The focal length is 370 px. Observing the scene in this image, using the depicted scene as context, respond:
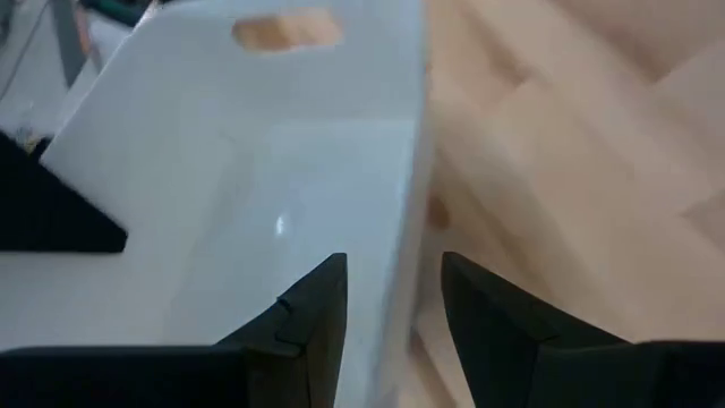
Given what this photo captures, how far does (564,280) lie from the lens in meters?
0.236

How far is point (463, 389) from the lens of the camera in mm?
259

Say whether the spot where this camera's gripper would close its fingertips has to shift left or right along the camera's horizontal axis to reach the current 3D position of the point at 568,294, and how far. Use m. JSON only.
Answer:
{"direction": "right", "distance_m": 0.120}

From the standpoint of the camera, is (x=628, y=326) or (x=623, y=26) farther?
(x=623, y=26)

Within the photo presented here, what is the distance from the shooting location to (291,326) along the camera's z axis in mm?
63

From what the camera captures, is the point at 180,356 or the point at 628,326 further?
the point at 628,326

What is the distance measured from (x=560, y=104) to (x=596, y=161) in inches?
1.84

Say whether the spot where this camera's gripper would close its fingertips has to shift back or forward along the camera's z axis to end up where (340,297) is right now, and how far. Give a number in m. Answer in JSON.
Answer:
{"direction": "back", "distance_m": 0.024}

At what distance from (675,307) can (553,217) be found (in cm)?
8.1

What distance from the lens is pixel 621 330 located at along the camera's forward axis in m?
0.216

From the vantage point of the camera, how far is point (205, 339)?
25.9 centimetres

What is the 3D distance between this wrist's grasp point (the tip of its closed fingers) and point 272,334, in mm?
56

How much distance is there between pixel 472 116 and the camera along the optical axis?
0.937 ft

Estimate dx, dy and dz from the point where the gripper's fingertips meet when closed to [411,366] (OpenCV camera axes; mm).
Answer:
(26, 104, 173)

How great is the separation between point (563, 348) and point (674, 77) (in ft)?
0.812

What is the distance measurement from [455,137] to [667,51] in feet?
0.455

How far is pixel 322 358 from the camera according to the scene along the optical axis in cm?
6.9

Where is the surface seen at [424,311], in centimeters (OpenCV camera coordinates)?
(4.6, 8.0, 28.4)

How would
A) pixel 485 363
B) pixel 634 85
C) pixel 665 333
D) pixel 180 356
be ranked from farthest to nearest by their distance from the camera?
pixel 634 85 → pixel 665 333 → pixel 485 363 → pixel 180 356

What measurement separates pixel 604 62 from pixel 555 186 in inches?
3.44

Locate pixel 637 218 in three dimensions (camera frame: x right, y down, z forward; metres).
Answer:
(0.164, 0.006, 0.220)

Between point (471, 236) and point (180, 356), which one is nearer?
point (180, 356)

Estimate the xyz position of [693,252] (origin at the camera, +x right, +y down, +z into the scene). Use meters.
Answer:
(0.184, 0.025, 0.204)

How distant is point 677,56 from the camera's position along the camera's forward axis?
8.66 inches

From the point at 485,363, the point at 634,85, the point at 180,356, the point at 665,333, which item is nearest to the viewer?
the point at 180,356

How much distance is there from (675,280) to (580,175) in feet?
0.260

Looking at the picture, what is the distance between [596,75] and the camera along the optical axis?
242 mm
